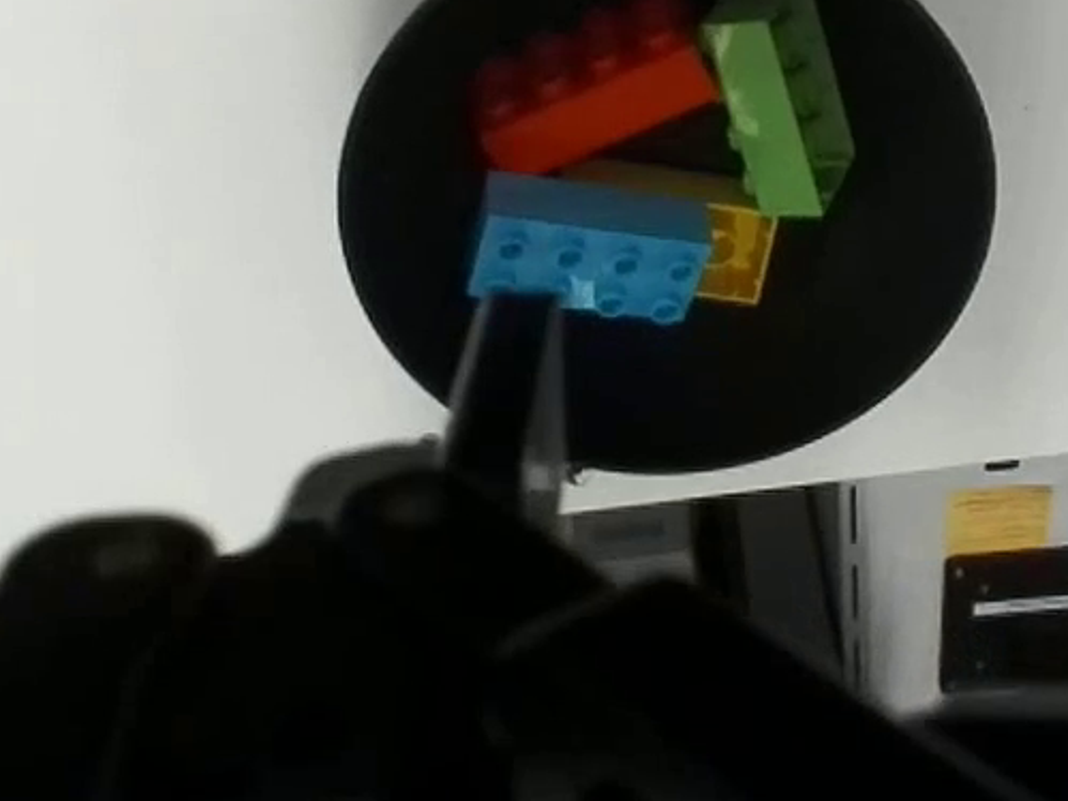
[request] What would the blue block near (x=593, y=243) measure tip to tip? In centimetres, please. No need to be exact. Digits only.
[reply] 6
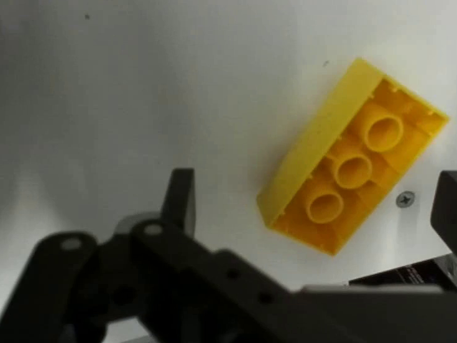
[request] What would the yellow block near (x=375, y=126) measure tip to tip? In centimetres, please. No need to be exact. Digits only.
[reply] 7
